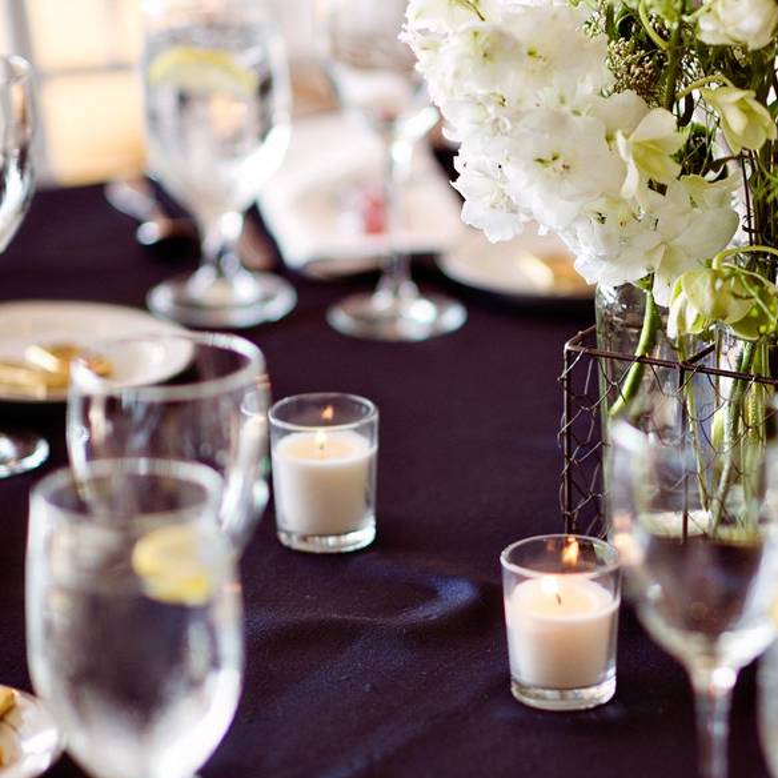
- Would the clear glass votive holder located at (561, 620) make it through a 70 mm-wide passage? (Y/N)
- Y.
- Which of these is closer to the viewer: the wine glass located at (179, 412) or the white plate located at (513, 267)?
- The wine glass.
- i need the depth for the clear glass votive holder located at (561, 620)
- 111.4 cm.
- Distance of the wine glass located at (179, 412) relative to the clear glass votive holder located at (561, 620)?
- 18.8 cm.
